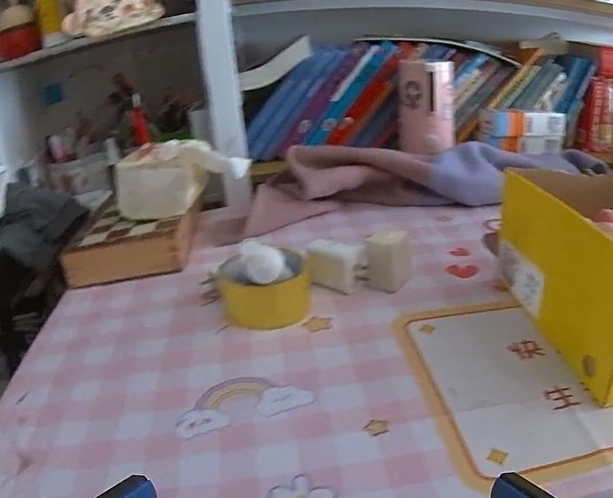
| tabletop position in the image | (158, 375) |
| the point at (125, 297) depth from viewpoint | 0.56 meters |
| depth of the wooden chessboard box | 0.58 meters |
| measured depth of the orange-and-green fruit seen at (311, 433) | orange-and-green fruit not visible |
